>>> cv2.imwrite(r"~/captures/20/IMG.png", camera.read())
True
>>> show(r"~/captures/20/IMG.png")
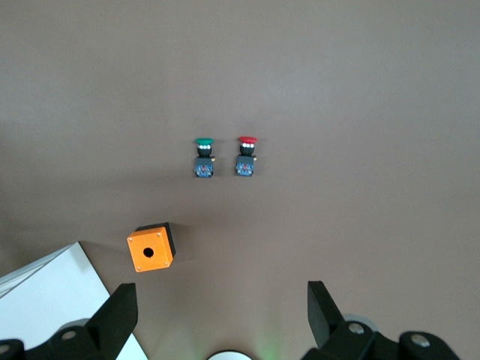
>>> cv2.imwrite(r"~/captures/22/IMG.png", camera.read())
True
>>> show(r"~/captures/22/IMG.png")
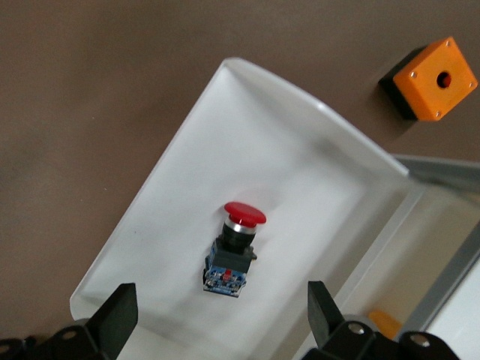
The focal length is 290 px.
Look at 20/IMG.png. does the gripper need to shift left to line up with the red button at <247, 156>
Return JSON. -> {"value": false}
